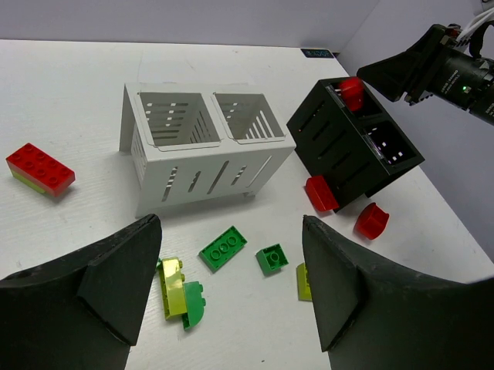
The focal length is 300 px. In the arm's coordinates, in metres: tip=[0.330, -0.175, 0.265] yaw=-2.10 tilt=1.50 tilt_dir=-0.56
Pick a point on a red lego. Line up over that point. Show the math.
Red lego: at (29, 162)
Spot straight below the gripper: (152, 320)
Gap right in the picture ~ -0.169 m
Gap up in the picture ~ 0.144 m
Picture right, in the arm's axes = (cos(yaw), sin(yaw)) = (cos(-2.10), sin(-2.10)) = (-0.505, -0.863)
Picture up, in the arm's axes = (-sin(yaw), cos(yaw)) = (0.863, -0.505)
Move = gap right * picture right + gap up * picture up = -0.169 * (-0.505, -0.863) + 0.144 * (0.863, -0.505) = (0.210, 0.073) m
New position = tip + move = (0.330, -0.175) + (0.210, 0.073) = (0.540, -0.102) m
Length of the move = sqrt(0.210**2 + 0.073**2) = 0.222 m
Lined up before moving (within 0.02 m)? 0.222 >= 0.02, so no
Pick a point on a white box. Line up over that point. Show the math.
White box: at (174, 130)
Spot straight below the gripper: (152, 320)
Gap right in the picture ~ -0.020 m (measured in the arm's xy plane; from this camera angle, the point appears right of the landing spot)
Gap up in the picture ~ 0.227 m
Picture right, in the arm's axes = (cos(yaw), sin(yaw)) = (cos(-2.10), sin(-2.10)) = (-0.505, -0.863)
Picture up, in the arm's axes = (-sin(yaw), cos(yaw)) = (0.863, -0.505)
Move = gap right * picture right + gap up * picture up = -0.020 * (-0.505, -0.863) + 0.227 * (0.863, -0.505) = (0.206, -0.097) m
New position = tip + move = (0.330, -0.175) + (0.206, -0.097) = (0.536, -0.272) m
Length of the move = sqrt(0.206**2 + (-0.097)**2) = 0.228 m
Lined up before moving (within 0.02 m)? 0.228 >= 0.02, so no
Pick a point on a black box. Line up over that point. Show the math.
Black box: at (359, 149)
Spot straight below the gripper: (152, 320)
Gap right in the picture ~ 0.249 m
Gap up in the picture ~ 0.240 m
Picture right, in the arm's axes = (cos(yaw), sin(yaw)) = (cos(-2.10), sin(-2.10)) = (-0.505, -0.863)
Picture up, in the arm's axes = (-sin(yaw), cos(yaw)) = (0.863, -0.505)
Move = gap right * picture right + gap up * picture up = 0.249 * (-0.505, -0.863) + 0.240 * (0.863, -0.505) = (0.081, -0.336) m
New position = tip + move = (0.330, -0.175) + (0.081, -0.336) = (0.411, -0.511) m
Length of the move = sqrt(0.081**2 + (-0.336)**2) = 0.346 m
Lined up before moving (within 0.02 m)? 0.346 >= 0.02, so no
